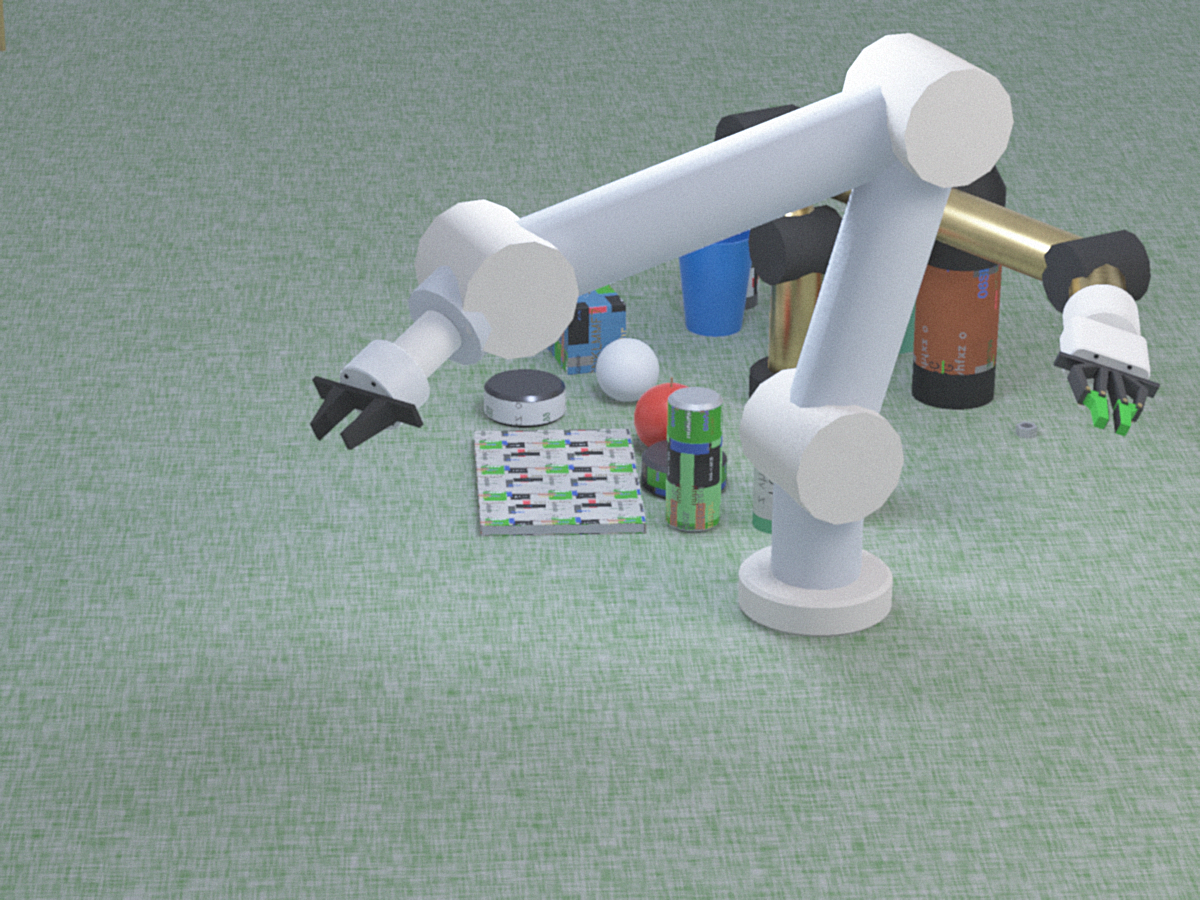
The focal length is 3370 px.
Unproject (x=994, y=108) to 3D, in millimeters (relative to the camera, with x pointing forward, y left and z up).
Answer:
(2921, -342, 296)

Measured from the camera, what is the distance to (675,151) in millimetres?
4339

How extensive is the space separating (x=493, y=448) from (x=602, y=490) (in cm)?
15.1

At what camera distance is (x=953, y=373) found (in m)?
3.532

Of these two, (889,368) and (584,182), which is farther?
(584,182)

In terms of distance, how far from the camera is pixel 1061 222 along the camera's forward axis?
161.39 inches

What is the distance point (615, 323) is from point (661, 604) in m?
0.582

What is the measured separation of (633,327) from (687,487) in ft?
1.827

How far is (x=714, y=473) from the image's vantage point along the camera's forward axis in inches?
127.34

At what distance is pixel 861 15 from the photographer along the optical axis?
493.3 centimetres

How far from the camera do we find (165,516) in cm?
327.9

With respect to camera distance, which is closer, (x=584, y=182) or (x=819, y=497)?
(x=819, y=497)

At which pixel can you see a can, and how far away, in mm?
(694,459), 3220 mm

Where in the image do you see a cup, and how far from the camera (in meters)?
(716, 286), 3.705 meters

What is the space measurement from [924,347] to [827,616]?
57.9 cm

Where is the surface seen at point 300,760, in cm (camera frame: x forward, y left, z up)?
(282.7, 25.1, -26.0)

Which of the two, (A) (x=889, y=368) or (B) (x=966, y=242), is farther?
(B) (x=966, y=242)

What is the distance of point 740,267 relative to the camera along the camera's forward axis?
3.704 metres

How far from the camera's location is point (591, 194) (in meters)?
2.934
